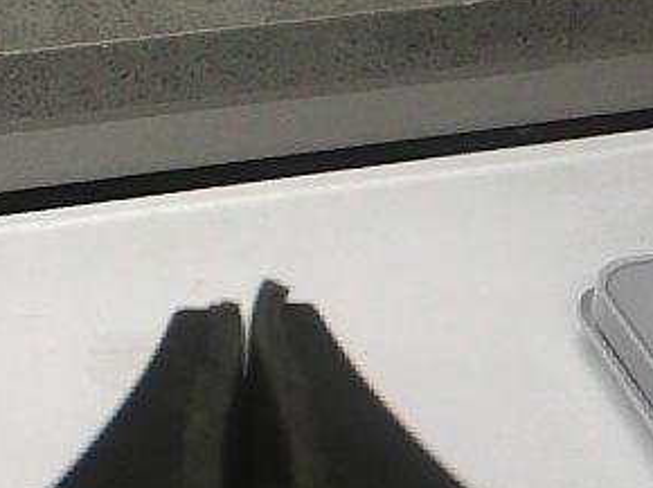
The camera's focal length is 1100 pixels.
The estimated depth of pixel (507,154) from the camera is 24.8 inches.
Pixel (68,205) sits 23.5 inches from the camera.
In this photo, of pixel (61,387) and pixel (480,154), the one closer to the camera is pixel (61,387).
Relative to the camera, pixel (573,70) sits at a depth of 24.7 inches.
